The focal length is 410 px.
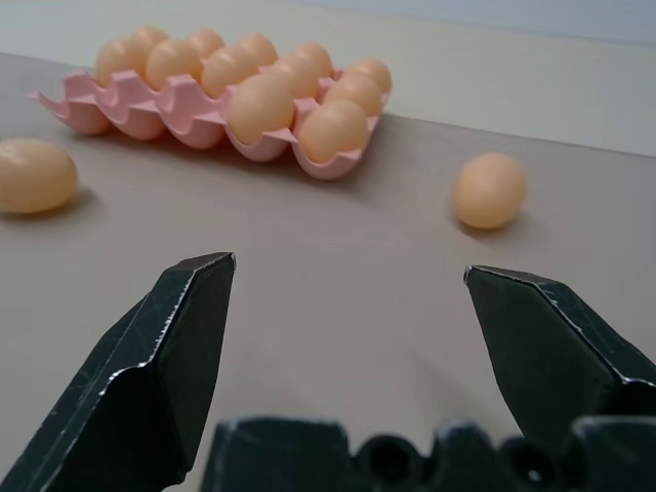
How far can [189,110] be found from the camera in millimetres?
284

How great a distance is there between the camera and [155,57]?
0.298 m

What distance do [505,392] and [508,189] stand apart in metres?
0.162

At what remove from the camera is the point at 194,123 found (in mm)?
253

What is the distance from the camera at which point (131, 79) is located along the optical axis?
0.292 meters

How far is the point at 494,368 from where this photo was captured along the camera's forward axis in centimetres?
8.9

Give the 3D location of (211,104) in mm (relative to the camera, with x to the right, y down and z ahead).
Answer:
(-78, -98, 284)

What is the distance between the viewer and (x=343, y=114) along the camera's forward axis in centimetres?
24.6

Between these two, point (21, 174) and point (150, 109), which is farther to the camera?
point (150, 109)

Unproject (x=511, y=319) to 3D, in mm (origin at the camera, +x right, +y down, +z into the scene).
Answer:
(38, 15, 81)

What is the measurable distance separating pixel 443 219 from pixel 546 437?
0.591 feet

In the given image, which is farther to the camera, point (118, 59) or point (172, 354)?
point (118, 59)

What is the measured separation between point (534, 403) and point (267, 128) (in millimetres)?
213

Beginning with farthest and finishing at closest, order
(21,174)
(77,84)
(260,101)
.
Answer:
1. (77,84)
2. (260,101)
3. (21,174)

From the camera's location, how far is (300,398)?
147 mm

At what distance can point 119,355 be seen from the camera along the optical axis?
58mm

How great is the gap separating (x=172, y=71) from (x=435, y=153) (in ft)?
0.663

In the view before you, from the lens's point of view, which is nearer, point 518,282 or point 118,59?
point 518,282

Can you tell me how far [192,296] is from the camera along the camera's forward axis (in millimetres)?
69

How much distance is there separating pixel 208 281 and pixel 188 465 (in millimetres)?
32

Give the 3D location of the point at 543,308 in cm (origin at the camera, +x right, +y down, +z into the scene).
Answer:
(3.9, 1.2, 7.1)

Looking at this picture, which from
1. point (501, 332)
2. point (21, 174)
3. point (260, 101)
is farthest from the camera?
point (260, 101)

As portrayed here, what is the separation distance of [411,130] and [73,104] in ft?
0.810
